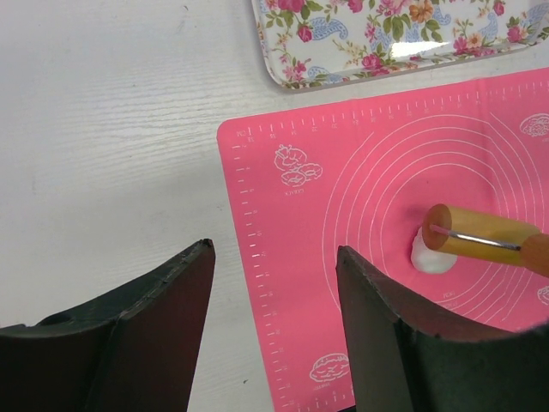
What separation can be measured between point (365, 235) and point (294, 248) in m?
0.072

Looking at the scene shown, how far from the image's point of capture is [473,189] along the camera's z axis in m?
0.378

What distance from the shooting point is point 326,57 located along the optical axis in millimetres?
325

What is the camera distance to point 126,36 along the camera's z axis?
0.955 feet

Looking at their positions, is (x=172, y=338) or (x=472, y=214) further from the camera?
(x=472, y=214)

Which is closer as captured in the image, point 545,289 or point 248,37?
point 248,37

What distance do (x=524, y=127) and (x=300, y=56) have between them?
0.838 feet

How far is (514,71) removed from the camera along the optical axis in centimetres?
37.3

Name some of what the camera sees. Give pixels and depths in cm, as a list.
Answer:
- wooden rolling pin [482, 236]: 28.2 cm

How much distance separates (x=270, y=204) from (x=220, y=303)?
0.325 ft

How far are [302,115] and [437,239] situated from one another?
0.156m

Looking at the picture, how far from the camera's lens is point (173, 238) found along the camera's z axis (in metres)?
0.318

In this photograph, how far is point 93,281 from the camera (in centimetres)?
30.8

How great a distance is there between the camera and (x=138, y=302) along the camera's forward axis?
0.087m

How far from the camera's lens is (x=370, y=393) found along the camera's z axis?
0.090 metres

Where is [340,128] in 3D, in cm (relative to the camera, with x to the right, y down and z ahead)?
(6.1, -7.1, 33.9)

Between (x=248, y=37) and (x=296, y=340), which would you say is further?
(x=296, y=340)

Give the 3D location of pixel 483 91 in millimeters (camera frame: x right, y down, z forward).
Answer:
(209, -114, 363)
